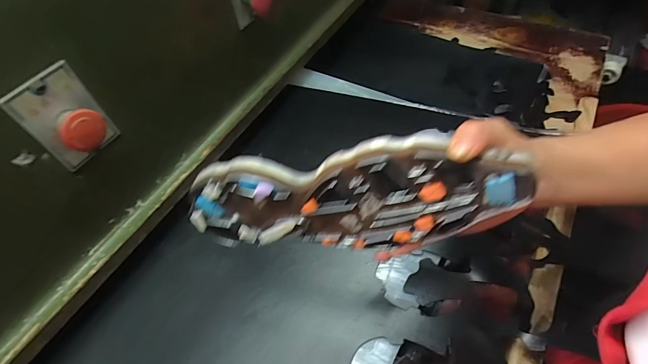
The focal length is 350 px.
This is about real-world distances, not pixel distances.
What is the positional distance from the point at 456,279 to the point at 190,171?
0.355 meters

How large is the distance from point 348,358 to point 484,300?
6.41 inches

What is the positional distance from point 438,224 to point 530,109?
18.18 inches

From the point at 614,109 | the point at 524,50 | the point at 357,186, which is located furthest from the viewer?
the point at 614,109

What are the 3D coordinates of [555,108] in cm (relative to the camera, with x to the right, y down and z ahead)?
(40.9, -13.0, 62.1)

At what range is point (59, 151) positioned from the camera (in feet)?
1.073

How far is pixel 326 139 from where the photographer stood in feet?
1.805

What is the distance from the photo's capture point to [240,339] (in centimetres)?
38.7

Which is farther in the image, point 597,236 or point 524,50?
point 524,50

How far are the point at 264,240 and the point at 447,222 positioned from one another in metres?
0.158

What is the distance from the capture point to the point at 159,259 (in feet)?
1.462

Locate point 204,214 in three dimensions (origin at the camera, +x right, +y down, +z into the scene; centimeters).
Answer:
(-10.6, 2.9, 31.4)

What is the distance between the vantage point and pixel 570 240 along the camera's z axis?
0.460 m

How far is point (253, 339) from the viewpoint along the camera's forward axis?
1.265 feet

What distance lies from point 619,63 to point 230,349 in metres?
0.861

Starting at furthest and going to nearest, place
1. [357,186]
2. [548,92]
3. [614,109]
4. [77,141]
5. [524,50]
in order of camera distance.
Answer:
[614,109] → [524,50] → [548,92] → [77,141] → [357,186]

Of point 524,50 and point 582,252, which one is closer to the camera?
point 582,252

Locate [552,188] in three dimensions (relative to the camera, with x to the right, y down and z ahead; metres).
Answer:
(0.189, 0.006, 0.291)

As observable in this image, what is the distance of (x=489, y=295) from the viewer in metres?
0.392

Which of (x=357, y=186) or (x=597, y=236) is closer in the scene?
(x=357, y=186)

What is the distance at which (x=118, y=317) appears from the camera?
1.345 feet

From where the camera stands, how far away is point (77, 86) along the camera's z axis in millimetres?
321

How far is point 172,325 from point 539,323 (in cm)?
42.3
